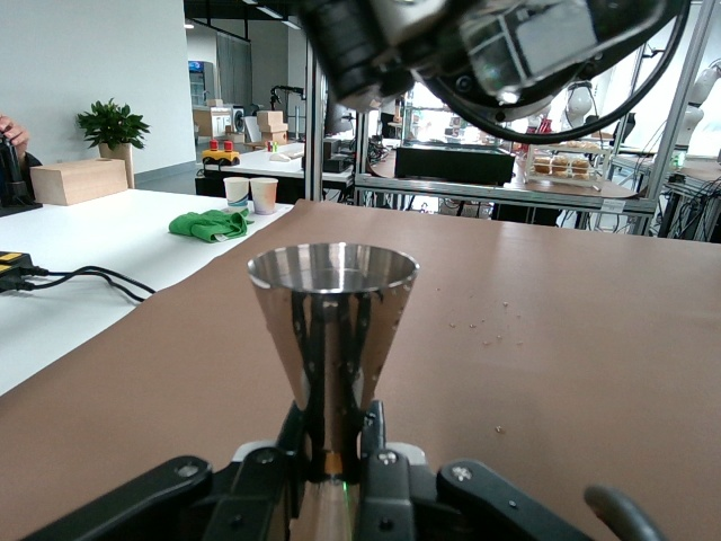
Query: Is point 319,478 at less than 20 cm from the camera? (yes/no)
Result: Yes
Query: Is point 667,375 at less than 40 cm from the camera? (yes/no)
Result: No
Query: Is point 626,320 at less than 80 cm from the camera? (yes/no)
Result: Yes
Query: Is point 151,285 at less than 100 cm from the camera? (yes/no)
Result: Yes
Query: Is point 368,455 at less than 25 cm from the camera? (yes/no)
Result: Yes
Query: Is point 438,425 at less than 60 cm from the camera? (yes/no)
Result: Yes
